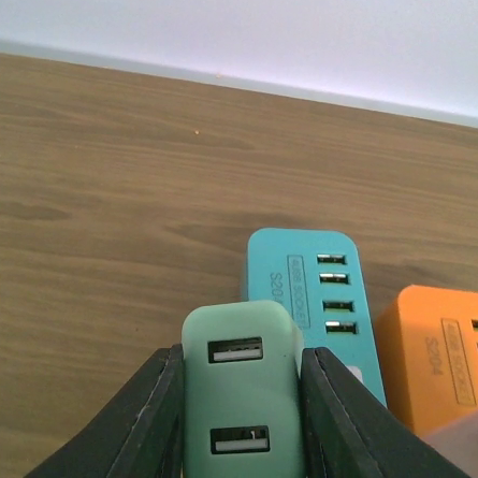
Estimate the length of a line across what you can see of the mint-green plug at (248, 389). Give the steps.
True size ≈ 2.4 cm
Endpoints: (185, 390), (298, 389)
Size in the image = √((298 − 185)² + (390 − 389)²) = 113 px
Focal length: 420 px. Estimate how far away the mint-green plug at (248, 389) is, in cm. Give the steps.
Distance = focal length × true size ÷ size in the image = 420 × 2.4 ÷ 113 = 8.9 cm
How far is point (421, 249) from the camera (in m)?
0.227
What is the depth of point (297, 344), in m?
0.095
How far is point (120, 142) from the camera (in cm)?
25.5
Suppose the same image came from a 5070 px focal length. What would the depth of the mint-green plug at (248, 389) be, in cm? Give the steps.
Distance = focal length × true size ÷ size in the image = 5070 × 2.4 ÷ 113 = 107.7 cm
